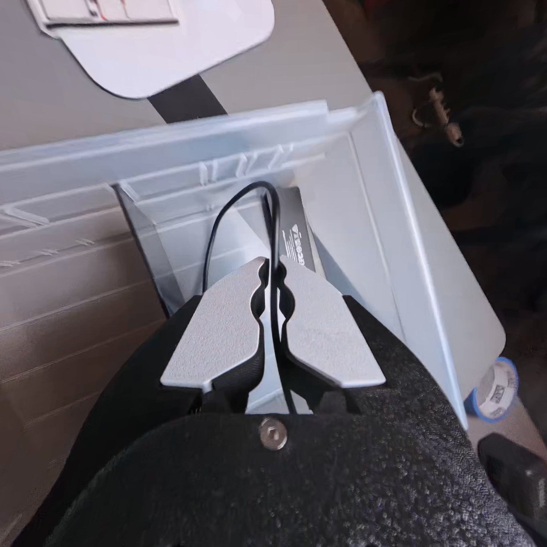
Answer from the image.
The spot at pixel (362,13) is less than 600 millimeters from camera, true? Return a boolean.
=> False
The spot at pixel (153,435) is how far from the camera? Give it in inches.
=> 2.0 inches
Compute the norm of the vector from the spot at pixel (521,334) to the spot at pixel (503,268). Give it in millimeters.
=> 472 millimeters
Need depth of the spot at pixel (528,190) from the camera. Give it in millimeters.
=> 1249 millimeters
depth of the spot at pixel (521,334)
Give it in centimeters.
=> 149.4 centimeters
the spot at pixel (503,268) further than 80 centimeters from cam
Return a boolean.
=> True
